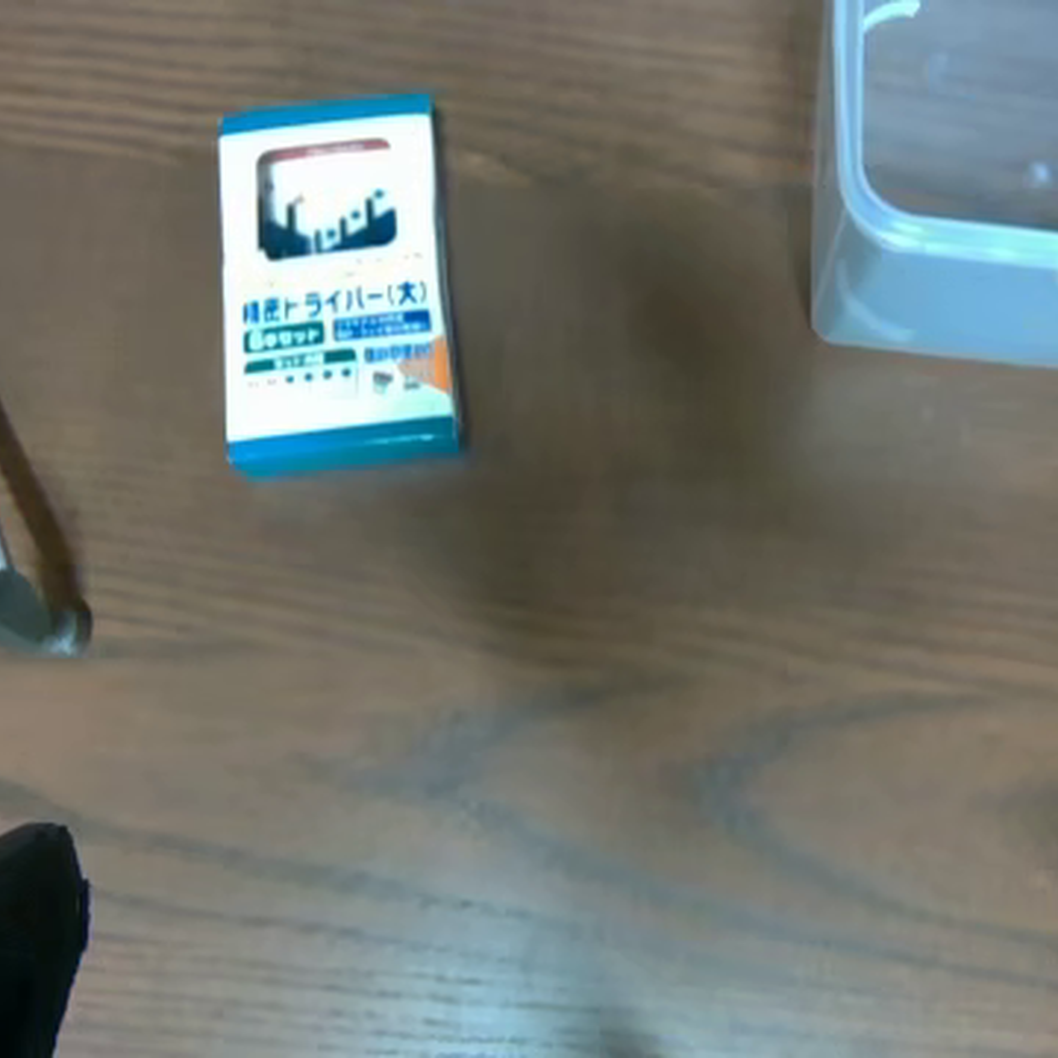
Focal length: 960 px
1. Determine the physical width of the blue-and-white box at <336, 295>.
0.077 m
